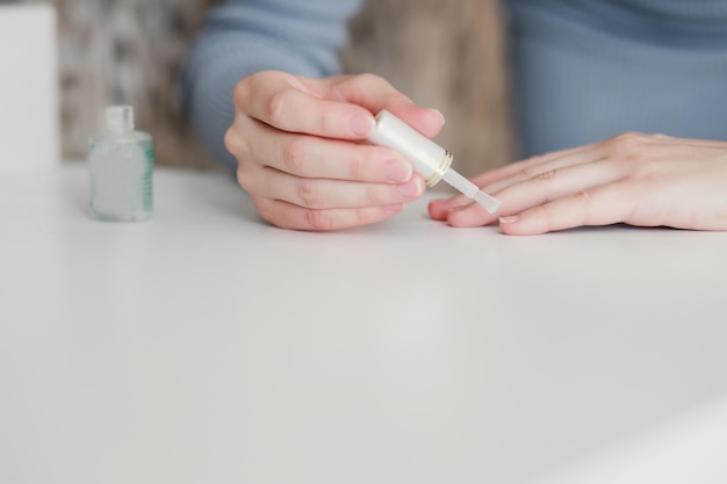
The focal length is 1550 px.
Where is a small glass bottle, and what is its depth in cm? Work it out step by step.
Location: (121, 170)
Edges: (120, 106), (122, 221)
Size in pixels = sqrt((122 - 120)^2 + (221 - 106)^2) = 115 px
Real size ≈ 5.3 cm
Depth = focal length * real size / size in pixels = 1550 * 5.3 / 115 = 71.4 cm
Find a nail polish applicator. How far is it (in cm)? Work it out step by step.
Location: (426, 157)
Edges: (376, 120), (496, 209)
Size in pixels = sqrt((496 - 376)^2 + (209 - 120)^2) = 149 px
Real size ≈ 6.4 cm
Depth = focal length * real size / size in pixels = 1550 * 6.4 / 149 = 66.6 cm
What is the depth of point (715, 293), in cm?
60.9
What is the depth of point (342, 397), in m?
0.505
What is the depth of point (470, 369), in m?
0.528
